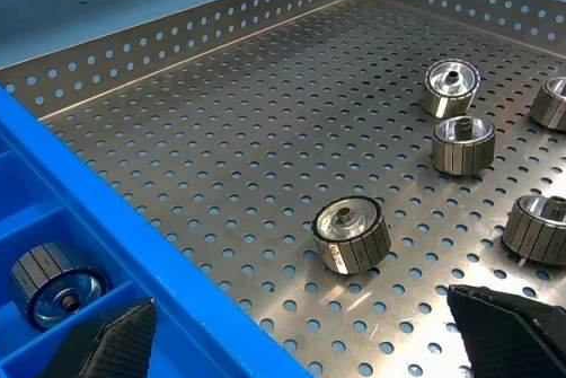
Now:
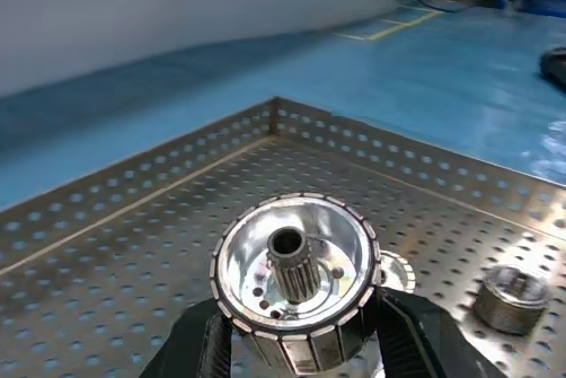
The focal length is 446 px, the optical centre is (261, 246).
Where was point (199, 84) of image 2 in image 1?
out of view
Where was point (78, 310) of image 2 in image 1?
[208, 102]
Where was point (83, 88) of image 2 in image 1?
out of view
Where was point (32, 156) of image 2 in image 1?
[152, 0]
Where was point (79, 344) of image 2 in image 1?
[212, 122]
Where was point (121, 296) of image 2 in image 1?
[240, 95]
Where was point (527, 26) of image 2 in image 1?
out of view
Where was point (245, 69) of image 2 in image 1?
out of view
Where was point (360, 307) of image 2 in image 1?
on the gripper
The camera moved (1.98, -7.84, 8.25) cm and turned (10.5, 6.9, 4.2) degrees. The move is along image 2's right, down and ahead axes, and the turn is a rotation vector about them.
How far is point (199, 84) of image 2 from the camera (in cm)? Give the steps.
In image 1: out of view, so can't triangulate
Depth: about 54.2 cm
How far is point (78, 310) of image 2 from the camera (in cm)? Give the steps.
In image 1: (208, 102)
Lens distortion: small
With the camera's turn undone = (208, 102) rotated by (-10.5, -6.9, -4.2) degrees = (148, 192)
Parallax in y = 192 - 310 = -118 px
Pixels from centre = 192 - 246 = -54 px
Depth = (focal length * move down - pixels from centre * move ahead) / parallax = (446 * (-7.84) - (-54) * 8.25) / (-118) = (-3496.64 - (-445.5)) / (-118) = -3051.14 / (-118) = 25.9 cm
